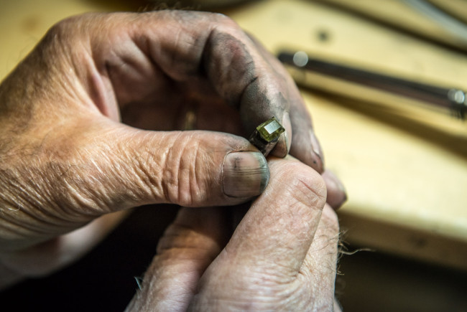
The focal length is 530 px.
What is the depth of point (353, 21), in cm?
29.1
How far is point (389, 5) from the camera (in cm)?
29.6
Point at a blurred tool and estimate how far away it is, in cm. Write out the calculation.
Pixel: (371, 84)
Opposite edges: (279, 59), (466, 105)
Apparent size = √((466 - 279)² + (105 - 59)²) = 193 px
True size ≈ 9.1 cm
Distance = focal length · true size / apparent size = 530 · 9.1 / 193 = 25.0 cm
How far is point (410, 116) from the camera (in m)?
0.250
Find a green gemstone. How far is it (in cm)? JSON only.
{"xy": [270, 130], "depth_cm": 15.9}
